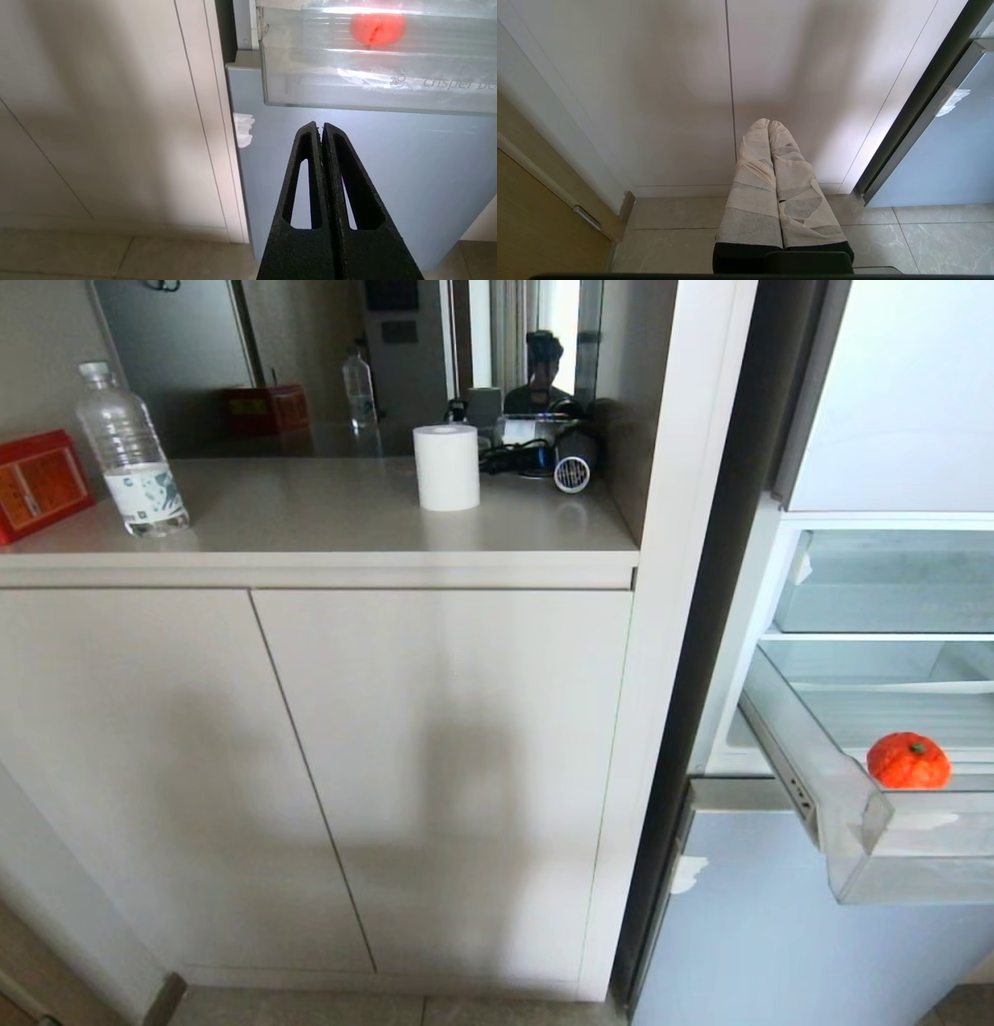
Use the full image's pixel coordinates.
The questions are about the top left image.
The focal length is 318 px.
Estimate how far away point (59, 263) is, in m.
1.067
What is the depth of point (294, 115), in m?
0.597
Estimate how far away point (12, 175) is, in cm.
91.9
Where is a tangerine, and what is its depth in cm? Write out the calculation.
Location: (377, 28)
Edges: (377, 13), (377, 47)
Span in pixels = 47 - 13 = 34 px
Actual span ~ 3.4 cm
Depth = focal length * actual span / span in pixels = 318 * 3.4 / 34 = 31.8 cm
